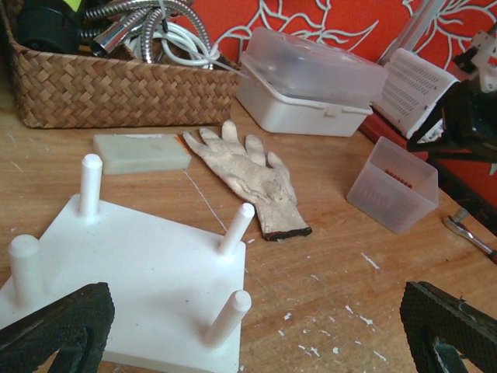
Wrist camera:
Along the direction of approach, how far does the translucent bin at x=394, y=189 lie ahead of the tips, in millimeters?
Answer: Roughly 299 mm ahead of the tips.
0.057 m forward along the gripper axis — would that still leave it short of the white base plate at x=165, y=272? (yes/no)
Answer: Yes.
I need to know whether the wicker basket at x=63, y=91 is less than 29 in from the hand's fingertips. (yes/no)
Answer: Yes.
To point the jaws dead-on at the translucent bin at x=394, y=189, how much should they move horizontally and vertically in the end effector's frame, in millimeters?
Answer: To center the translucent bin at x=394, y=189 on the tool axis, the gripper moves 186 mm right and 104 mm down.
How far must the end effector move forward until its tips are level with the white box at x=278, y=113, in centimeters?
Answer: 43.4 cm or so.
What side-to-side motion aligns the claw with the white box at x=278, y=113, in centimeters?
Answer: 3.5 cm right to line up with the white box at x=278, y=113.
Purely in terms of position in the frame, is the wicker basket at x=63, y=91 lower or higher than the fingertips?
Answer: The wicker basket at x=63, y=91 is higher in the frame.
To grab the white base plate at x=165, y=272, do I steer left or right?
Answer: Left.
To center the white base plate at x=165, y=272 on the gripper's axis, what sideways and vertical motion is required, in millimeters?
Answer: The in-plane displacement from the gripper axis to the white base plate at x=165, y=272 amounts to 72 mm left and 89 mm down.
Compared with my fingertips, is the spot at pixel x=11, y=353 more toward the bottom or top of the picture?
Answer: The spot at pixel x=11, y=353 is closer to the bottom edge than the fingertips.
